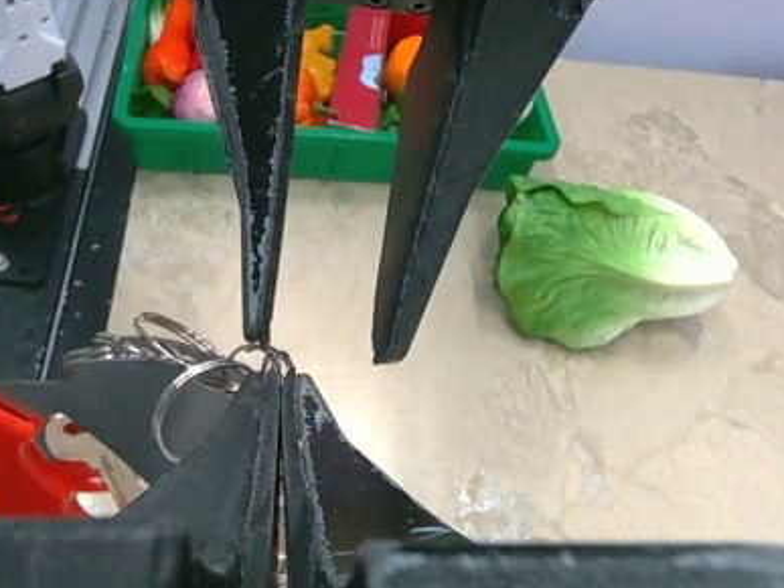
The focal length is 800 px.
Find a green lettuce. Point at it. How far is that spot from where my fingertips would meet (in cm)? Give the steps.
Where the fingertips would meet: at (281, 388), depth: about 14.9 cm
Green lettuce: at (594, 260), depth: about 57.3 cm
Forward = object depth - fingertip depth = 57.3 - 14.9 = 42.4 cm
Right of the fingertips: about 22.1 cm
Down from the fingertips: about -4.1 cm
Total distance = sqrt(forward^2 + right^2 + down^2) = sqrt(42.4^2 + 22.1^2 + (-4.1)^2) = 48.0 cm
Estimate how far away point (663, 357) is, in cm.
61.7
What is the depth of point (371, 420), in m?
0.560
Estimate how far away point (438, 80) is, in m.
0.137
